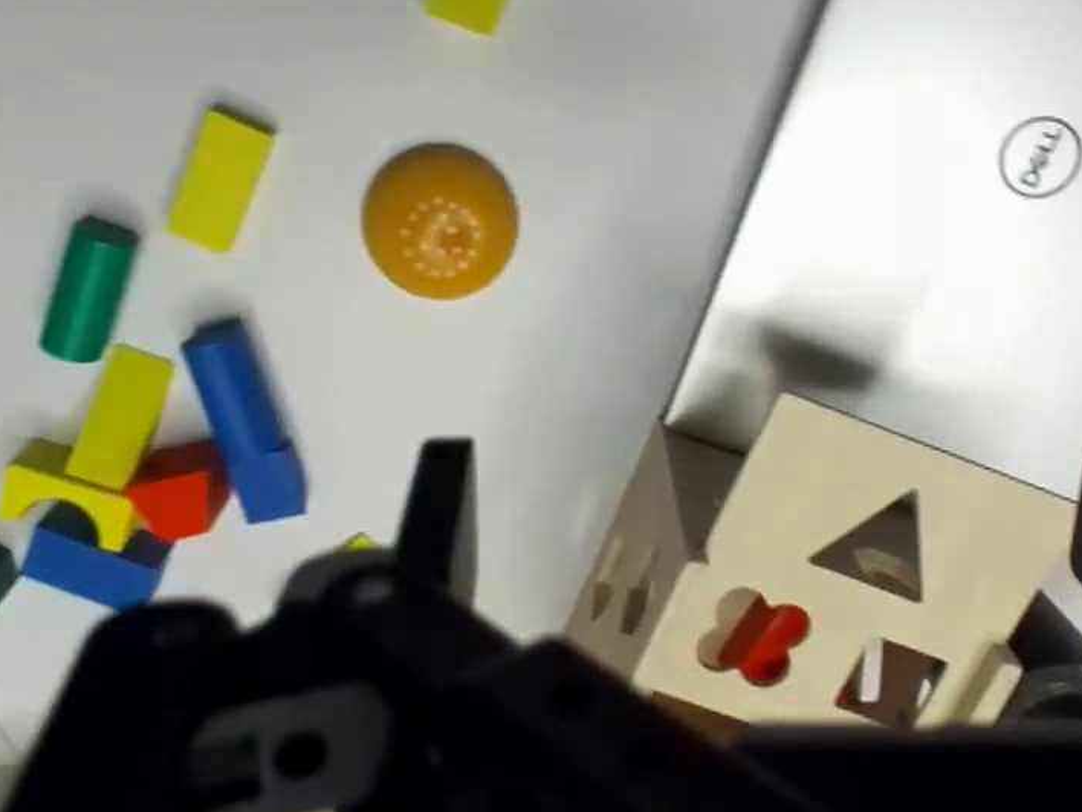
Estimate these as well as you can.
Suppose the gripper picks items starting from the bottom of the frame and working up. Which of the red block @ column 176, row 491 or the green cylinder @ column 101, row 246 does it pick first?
The red block.
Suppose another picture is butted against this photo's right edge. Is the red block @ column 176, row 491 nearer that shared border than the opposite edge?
No.
